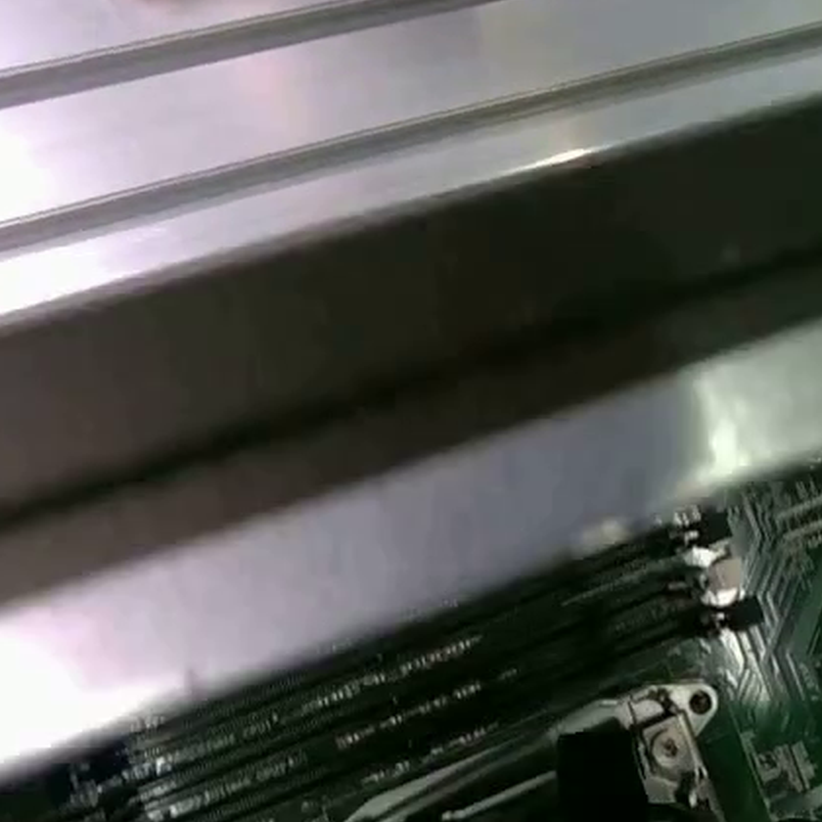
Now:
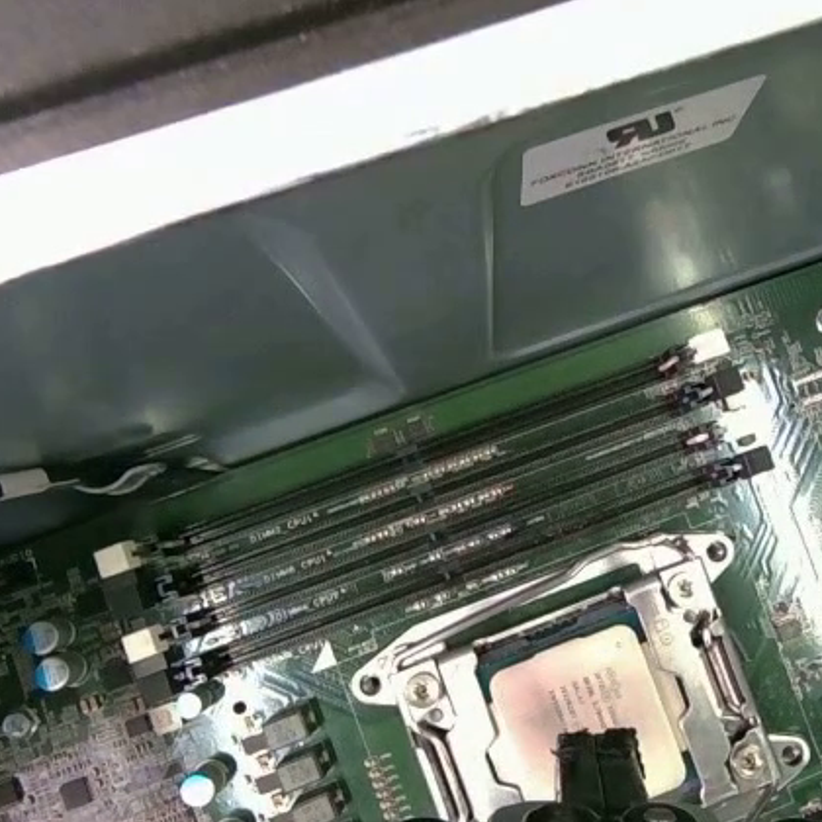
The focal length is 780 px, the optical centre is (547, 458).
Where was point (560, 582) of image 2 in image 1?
[534, 743]
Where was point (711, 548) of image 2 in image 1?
[694, 699]
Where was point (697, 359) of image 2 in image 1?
[684, 502]
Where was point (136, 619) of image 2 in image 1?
[42, 818]
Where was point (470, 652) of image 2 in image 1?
out of view
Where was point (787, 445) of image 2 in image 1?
[771, 584]
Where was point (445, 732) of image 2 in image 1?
out of view
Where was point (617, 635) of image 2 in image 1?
hidden
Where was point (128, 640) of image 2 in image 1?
out of view
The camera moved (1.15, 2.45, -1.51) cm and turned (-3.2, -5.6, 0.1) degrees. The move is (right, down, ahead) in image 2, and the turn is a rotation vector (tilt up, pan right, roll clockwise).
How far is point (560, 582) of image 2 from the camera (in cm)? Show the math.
In image 1: (534, 743)
Lens distortion: small
With the camera's turn undone = (534, 743) rotated by (3.2, 5.6, -0.1) degrees = (610, 695)
Disparity in y = 695 - 582 = 113 px
Pixels from centre = 695 - 458 = 237 px
Depth = (focal length * move down - pixels from centre * move ahead) / disparity = (780 * 2.45 - 237 * (-1.51)) / 113 = (1911 - (-357.87)) / 113 = 2268.87 / 113 = 20.1 cm
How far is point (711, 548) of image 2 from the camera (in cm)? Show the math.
In image 1: (694, 699)
Lens distortion: small
With the camera's turn undone = (694, 699) rotated by (3.2, 5.6, -0.1) degrees = (772, 657)
Disparity in y = 657 - 548 = 109 px
Pixels from centre = 657 - 458 = 199 px
Depth = (focal length * move down - pixels from centre * move ahead) / disparity = (780 * 2.45 - 199 * (-1.51)) / 109 = (1911 - (-300.49)) / 109 = 2211.49 / 109 = 20.3 cm
